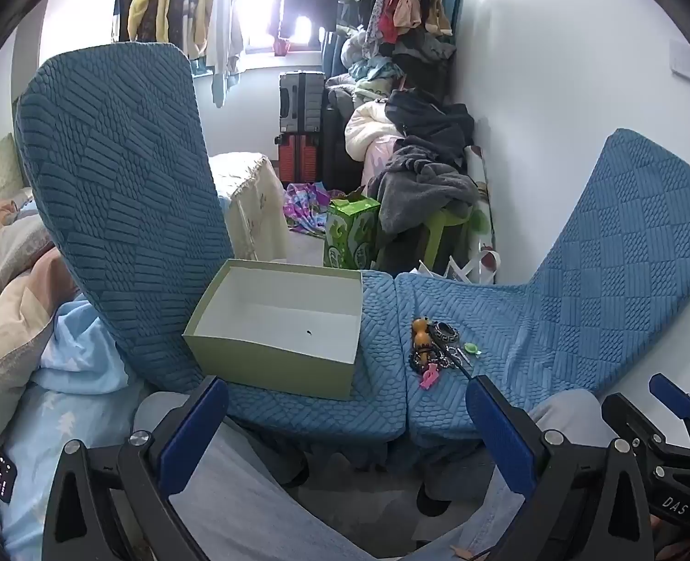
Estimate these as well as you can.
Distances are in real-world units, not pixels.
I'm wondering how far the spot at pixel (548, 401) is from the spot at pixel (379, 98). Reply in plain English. The distance separating the spot at pixel (379, 98) and the spot at pixel (548, 401) is roughly 147.6 centimeters.
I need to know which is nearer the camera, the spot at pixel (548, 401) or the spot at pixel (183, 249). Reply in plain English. Of the spot at pixel (548, 401) and the spot at pixel (183, 249), the lower depth value goes to the spot at pixel (548, 401).
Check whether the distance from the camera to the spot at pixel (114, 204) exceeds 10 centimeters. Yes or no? Yes
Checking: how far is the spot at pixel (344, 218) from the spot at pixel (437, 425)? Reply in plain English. A string stretched from the spot at pixel (344, 218) to the spot at pixel (437, 425) would measure 77.1 centimeters.
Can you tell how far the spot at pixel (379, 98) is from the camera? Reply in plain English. The spot at pixel (379, 98) sits 125.6 centimeters from the camera.
